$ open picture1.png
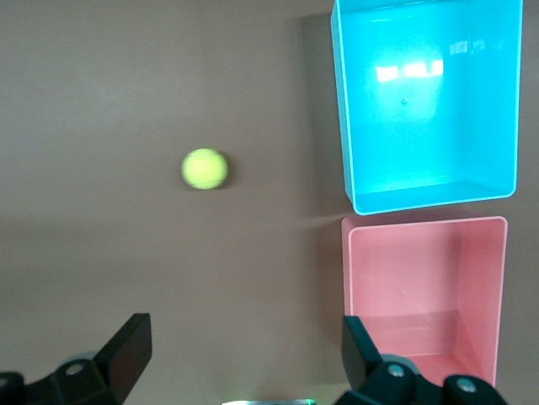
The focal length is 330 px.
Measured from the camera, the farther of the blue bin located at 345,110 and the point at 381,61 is the point at 381,61.
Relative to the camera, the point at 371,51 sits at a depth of 53.1 cm.
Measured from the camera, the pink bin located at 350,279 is 51.8 cm away.
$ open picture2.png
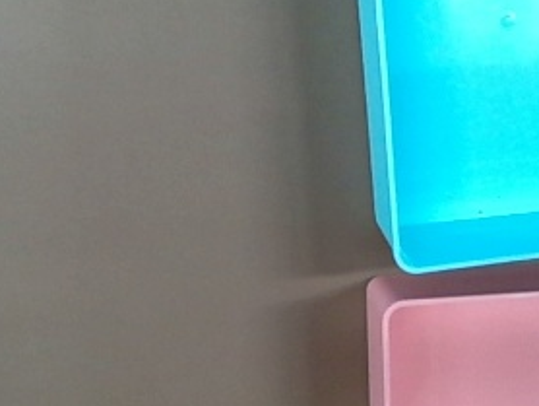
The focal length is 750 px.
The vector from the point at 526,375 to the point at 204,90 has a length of 34.8 cm.
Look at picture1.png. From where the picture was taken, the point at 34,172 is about 57.6 cm away.
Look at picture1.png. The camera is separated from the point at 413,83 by 54.1 cm.
